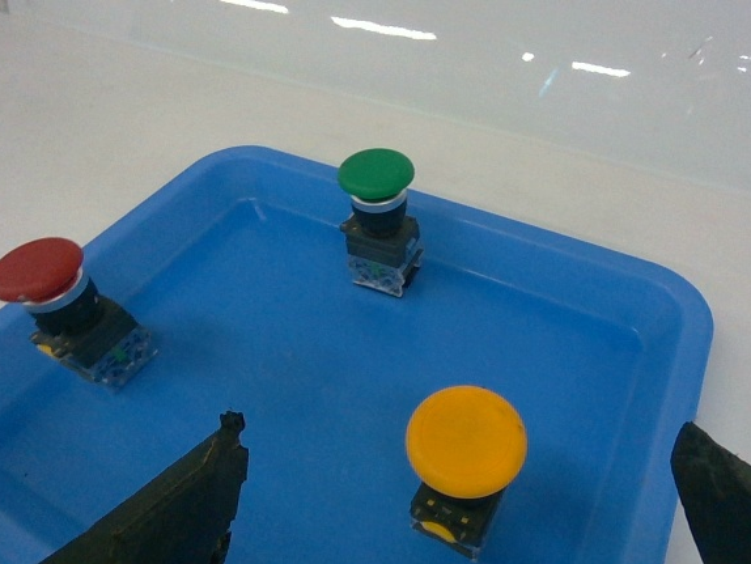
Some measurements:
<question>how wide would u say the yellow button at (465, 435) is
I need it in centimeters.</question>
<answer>3.7</answer>
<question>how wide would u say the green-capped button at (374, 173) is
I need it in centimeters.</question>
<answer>3.8</answer>
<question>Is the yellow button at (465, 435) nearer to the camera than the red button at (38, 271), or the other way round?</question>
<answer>yellow button</answer>
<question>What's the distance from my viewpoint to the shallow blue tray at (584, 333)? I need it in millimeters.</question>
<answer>282</answer>
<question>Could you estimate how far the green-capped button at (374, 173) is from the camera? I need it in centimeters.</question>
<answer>25.5</answer>
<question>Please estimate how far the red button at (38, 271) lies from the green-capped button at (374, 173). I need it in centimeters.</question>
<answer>15.5</answer>
